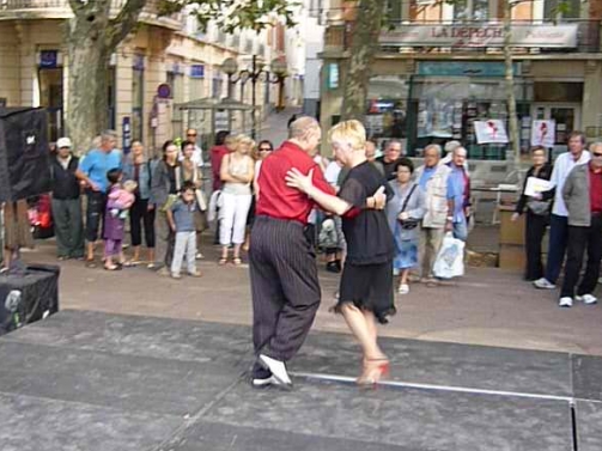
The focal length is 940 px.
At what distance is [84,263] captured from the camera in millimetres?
12668

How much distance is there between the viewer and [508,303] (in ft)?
34.9

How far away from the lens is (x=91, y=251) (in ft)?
41.3

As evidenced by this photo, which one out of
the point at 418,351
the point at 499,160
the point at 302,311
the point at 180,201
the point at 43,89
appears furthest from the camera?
the point at 43,89

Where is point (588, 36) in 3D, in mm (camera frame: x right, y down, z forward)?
(7750, -5107, 25685)

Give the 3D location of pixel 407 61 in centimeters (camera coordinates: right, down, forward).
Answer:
(298, -460, 2646)

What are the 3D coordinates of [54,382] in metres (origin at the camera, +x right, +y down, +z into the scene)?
(-1.65, 1.05, 6.20)

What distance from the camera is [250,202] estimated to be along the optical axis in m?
12.8

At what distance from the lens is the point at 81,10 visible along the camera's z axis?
47.9 feet

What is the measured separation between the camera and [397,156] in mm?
11915

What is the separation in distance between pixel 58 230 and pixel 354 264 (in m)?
7.67

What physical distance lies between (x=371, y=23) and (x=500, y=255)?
4410 mm

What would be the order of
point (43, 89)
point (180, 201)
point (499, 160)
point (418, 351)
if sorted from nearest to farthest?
point (418, 351) → point (180, 201) → point (499, 160) → point (43, 89)

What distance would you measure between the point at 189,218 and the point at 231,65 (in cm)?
1653

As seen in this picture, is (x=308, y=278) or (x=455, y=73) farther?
(x=455, y=73)

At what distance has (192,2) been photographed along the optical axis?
56.9ft

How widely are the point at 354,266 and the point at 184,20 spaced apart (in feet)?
99.8

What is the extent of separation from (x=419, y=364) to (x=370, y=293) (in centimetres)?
93

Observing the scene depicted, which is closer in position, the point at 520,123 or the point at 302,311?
the point at 302,311

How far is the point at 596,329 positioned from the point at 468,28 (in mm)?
17689

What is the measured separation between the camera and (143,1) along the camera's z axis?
1527cm

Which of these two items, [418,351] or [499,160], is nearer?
[418,351]

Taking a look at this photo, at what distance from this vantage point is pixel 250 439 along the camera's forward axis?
17.1ft
